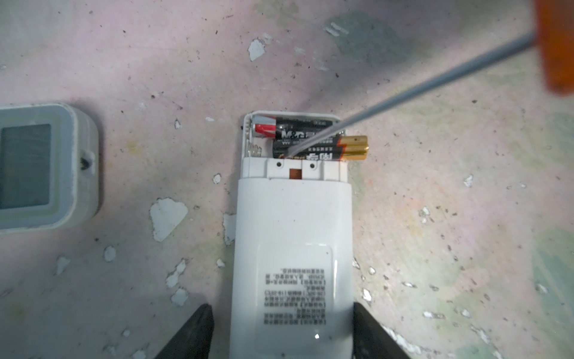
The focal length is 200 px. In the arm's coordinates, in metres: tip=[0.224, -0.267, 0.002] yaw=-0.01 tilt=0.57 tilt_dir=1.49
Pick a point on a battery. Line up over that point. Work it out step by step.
Battery: at (345, 147)
Going straight down, the gripper lands at: (277, 312)
Error right in the image ~ 0.030 m
Error up in the image ~ 0.070 m
Image right, in the arm's axes = (cos(yaw), sin(yaw)) = (cos(-0.01), sin(-0.01)) = (1.000, -0.010)
Image up, in the arm's axes = (-sin(yaw), cos(yaw)) = (0.010, 1.000)
Move = error right * image right + error up * image up = 0.030 * (1.000, -0.010) + 0.070 * (0.010, 1.000) = (0.031, 0.070) m
Goal = tip + move = (0.224, -0.267) + (0.031, 0.070) = (0.255, -0.197) m
Distance to move = sqrt(0.031**2 + 0.070**2) = 0.077 m
Lined up already (within 0.02 m)? 0.077 >= 0.02, so no
